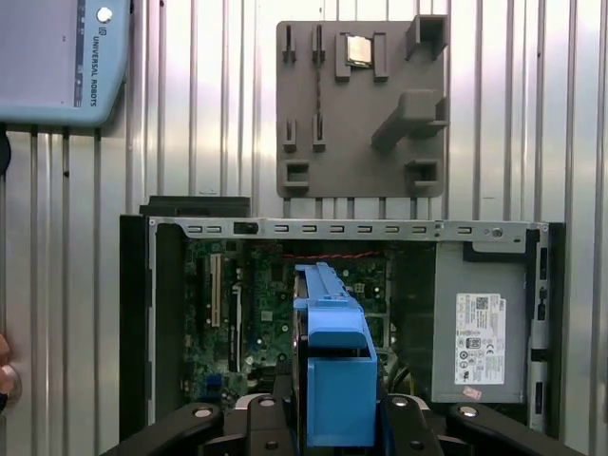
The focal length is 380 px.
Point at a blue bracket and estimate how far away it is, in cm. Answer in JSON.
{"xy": [343, 361], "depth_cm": 11.3}
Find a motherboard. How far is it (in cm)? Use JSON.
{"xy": [239, 282], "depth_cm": 40.9}
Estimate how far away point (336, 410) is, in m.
0.112
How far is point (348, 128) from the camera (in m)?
0.466
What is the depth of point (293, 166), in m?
0.439
